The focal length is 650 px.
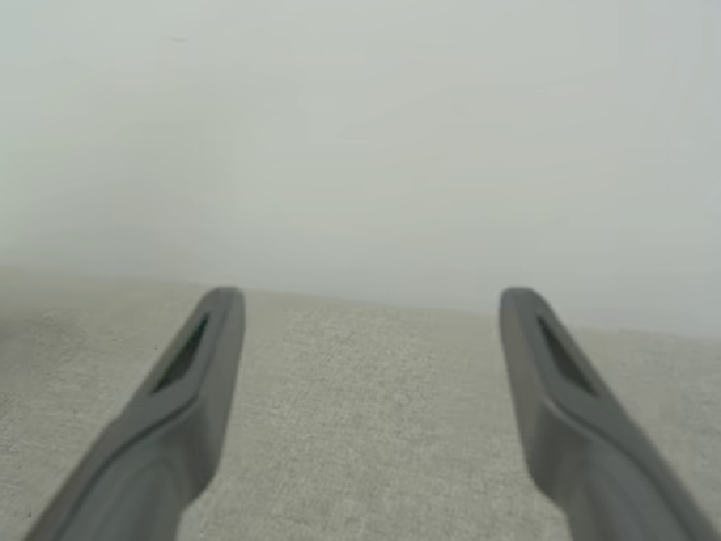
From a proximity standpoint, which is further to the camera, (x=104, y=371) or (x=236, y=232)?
(x=236, y=232)

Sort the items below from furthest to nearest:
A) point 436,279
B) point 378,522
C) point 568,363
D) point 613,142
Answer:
1. point 436,279
2. point 613,142
3. point 378,522
4. point 568,363

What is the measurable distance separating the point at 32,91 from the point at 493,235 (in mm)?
483

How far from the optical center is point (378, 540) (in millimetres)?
243

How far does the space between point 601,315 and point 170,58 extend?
45.3 centimetres

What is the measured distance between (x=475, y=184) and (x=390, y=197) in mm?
77

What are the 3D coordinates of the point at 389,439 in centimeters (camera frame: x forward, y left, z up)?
(29.7, -1.3, -7.8)

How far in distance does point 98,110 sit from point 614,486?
25.76 inches

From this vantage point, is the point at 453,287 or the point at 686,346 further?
the point at 453,287

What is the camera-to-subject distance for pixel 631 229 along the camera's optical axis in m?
0.527

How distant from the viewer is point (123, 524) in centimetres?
7.0

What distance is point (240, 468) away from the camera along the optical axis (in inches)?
11.10

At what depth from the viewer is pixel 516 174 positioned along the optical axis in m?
0.536

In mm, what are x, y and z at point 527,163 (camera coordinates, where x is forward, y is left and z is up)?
(530, -139, 90)

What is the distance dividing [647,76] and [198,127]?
392mm

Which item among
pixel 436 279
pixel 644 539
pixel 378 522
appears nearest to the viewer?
pixel 644 539

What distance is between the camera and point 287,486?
0.271m

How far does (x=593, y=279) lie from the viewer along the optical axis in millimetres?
553

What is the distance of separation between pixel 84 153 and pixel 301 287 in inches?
10.42

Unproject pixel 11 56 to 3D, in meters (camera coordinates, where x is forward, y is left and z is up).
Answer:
(0.636, 0.352, 0.215)

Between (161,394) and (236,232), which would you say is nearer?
(161,394)

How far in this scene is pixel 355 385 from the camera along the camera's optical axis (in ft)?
1.106

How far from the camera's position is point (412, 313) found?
1.423ft
